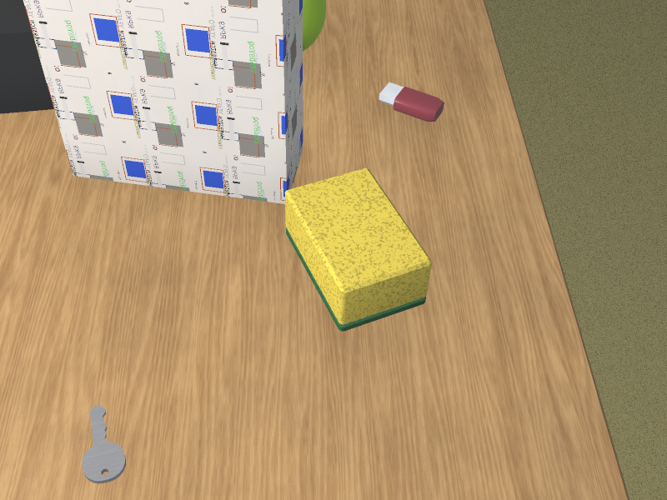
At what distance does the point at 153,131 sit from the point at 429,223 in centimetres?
19.9

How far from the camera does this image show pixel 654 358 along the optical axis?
1594 mm

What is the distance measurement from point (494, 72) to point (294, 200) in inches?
10.24

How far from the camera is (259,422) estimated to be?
0.466m

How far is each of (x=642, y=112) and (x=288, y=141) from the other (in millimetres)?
1780

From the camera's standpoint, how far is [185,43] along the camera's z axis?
1.626 feet

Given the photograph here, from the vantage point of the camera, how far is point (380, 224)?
0.516m

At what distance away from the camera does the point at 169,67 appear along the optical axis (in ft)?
1.674

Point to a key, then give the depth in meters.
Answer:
(102,452), 0.448 meters

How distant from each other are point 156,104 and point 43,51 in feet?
0.248

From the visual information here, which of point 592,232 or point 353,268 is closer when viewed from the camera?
point 353,268

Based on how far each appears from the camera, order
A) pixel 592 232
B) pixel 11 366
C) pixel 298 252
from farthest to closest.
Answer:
pixel 592 232, pixel 298 252, pixel 11 366

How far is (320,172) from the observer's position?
0.607m

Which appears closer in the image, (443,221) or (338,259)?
(338,259)

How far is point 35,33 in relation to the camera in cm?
50.8

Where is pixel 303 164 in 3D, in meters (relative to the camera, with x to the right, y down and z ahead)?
(-0.023, -0.064, 0.613)

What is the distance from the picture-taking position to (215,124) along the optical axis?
539 mm

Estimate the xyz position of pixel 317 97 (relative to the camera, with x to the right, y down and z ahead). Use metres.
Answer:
(-0.013, -0.123, 0.667)

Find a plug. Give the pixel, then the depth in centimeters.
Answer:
(412, 102), 64.5 centimeters
